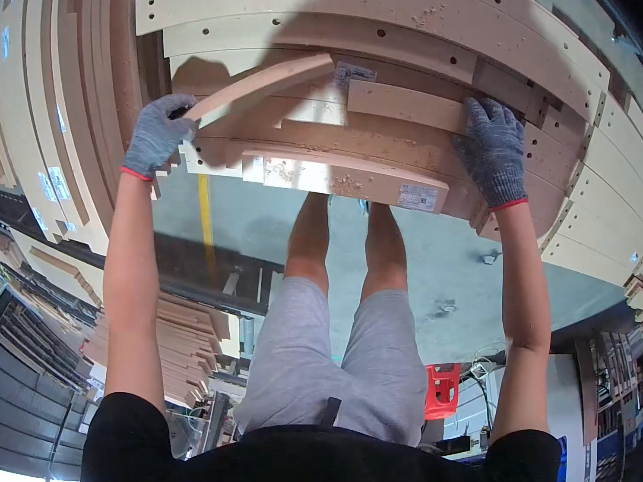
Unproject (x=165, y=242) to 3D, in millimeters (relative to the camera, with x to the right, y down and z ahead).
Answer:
(-895, 1, 1342)

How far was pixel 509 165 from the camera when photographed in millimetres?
290

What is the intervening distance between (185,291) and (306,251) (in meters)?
0.989

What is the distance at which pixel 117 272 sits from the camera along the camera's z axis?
272 mm

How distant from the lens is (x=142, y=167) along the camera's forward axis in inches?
11.22

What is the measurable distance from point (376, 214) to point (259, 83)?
2.096 ft

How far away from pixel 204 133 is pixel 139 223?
0.201 meters

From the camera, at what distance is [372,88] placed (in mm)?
333

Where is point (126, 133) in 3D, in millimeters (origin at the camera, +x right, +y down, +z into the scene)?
(-319, -188, 328)

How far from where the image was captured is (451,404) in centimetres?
166.8

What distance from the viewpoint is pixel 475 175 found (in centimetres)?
32.9

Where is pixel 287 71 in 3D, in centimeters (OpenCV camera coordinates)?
(-3.9, -22.2, 29.4)

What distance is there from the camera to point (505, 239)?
31.8cm

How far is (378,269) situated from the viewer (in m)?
0.707

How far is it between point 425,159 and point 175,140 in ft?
1.265

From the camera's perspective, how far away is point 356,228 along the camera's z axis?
4.198ft
